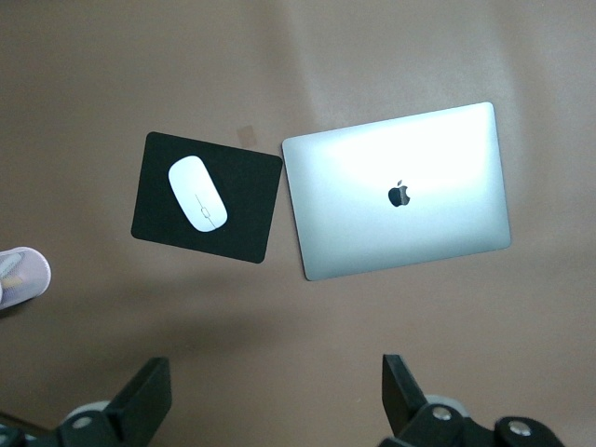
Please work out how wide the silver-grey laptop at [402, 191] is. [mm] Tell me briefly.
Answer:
Width-wise, the silver-grey laptop at [402, 191] comes in at 209 mm.
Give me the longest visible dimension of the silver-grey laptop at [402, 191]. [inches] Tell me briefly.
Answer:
Lengthwise, the silver-grey laptop at [402, 191] comes in at around 11.9 in.
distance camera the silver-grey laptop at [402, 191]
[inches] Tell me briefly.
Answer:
Along the camera's viewing axis, the silver-grey laptop at [402, 191] is 20.5 in out.
